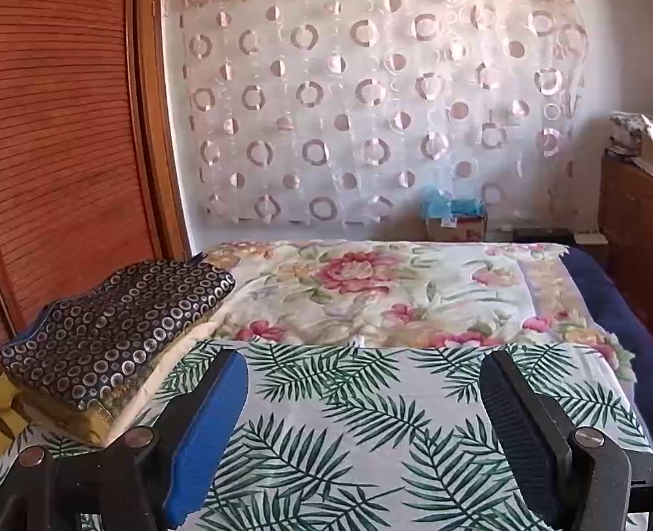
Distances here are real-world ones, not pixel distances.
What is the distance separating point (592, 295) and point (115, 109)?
1533 millimetres

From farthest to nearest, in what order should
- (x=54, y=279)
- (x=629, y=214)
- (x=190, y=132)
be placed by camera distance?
(x=190, y=132), (x=629, y=214), (x=54, y=279)

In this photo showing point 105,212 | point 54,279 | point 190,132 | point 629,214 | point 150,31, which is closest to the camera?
point 54,279

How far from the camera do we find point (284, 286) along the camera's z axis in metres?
1.243

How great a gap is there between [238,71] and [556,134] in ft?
5.448

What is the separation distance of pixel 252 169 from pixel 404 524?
6.868 feet

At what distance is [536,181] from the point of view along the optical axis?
1.846 m

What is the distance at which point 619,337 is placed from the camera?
79.1 centimetres

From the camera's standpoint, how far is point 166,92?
6.829 ft

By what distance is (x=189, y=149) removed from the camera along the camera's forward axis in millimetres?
2221

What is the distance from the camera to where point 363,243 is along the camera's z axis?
151.4 cm

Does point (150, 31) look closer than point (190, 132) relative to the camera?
Yes

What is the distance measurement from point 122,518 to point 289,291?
116.6 cm

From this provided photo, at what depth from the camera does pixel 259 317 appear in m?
1.085

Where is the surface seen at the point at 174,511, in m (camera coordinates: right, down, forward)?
(-0.031, 0.048, 0.067)

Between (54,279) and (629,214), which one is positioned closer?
(54,279)

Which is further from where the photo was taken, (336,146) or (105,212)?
(336,146)

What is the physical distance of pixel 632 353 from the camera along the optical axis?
0.729 metres

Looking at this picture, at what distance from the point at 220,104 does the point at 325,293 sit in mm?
1417

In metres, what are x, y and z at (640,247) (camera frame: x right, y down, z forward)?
(1.348, -0.067, 1.403)

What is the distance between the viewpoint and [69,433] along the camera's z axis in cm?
36.3

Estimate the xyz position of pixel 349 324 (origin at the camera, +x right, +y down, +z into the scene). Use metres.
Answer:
(0.057, 0.147, 1.024)

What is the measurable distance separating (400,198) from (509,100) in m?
0.746
